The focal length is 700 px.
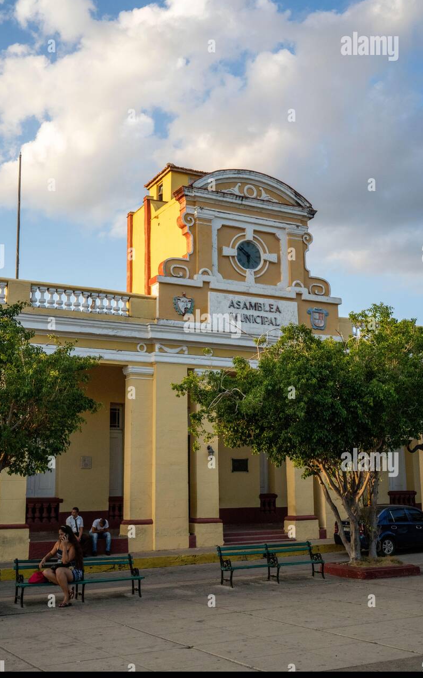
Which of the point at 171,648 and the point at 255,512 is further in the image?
the point at 255,512

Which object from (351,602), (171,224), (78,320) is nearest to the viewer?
(351,602)

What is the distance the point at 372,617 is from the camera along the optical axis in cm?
996

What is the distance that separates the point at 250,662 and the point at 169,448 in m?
10.7

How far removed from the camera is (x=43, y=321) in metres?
17.0

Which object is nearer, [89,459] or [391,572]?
[391,572]

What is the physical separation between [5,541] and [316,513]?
908cm

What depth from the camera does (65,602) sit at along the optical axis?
1120 centimetres

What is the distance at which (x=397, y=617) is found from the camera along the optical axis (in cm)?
990

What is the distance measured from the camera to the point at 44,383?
10.8 m

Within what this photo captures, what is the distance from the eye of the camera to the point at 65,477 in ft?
64.5

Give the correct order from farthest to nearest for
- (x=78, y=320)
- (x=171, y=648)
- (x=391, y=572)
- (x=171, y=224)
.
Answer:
(x=171, y=224), (x=78, y=320), (x=391, y=572), (x=171, y=648)

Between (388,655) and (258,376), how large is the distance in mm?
6696

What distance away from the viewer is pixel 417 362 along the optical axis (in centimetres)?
1427

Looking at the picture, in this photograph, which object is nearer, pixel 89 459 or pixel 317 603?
pixel 317 603

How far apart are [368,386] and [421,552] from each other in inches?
325

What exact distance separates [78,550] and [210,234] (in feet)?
34.7

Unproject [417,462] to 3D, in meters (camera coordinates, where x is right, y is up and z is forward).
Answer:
(7.07, -4.22, 23.79)

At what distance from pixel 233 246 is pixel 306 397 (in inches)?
327

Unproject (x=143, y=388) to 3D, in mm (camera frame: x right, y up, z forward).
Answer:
(-1764, -1291, 18127)

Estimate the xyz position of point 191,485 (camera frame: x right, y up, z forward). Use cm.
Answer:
(-55, -397, 1885)

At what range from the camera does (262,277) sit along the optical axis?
20338mm
